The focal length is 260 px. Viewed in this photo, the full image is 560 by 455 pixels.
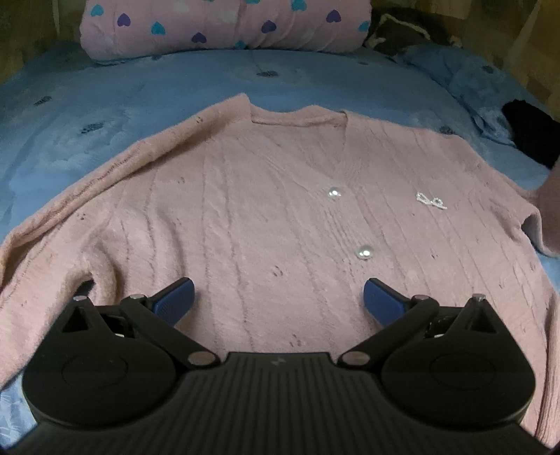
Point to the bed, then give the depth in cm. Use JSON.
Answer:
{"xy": [140, 91], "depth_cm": 40.8}

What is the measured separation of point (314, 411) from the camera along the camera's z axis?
43mm

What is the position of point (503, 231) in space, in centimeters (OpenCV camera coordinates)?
(26.1, 1.1, 22.3)

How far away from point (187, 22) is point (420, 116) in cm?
61.2

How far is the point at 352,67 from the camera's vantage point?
1.994ft

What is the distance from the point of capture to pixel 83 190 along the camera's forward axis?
0.190m

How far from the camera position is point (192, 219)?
8.02 inches

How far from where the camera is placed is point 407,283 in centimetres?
17.5

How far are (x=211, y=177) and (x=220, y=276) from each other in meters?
0.105

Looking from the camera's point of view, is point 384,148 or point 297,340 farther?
point 384,148

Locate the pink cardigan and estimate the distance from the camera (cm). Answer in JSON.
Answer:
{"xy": [266, 224], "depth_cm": 20.6}

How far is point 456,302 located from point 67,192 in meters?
0.349

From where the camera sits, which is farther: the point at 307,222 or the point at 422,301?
the point at 307,222

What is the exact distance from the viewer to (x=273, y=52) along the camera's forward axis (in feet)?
2.065

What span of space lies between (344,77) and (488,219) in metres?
0.453

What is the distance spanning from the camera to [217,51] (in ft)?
1.973

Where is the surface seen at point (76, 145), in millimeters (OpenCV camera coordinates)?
(-287, -108, 276)

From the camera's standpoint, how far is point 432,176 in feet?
0.900

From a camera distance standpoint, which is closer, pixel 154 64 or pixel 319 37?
pixel 154 64
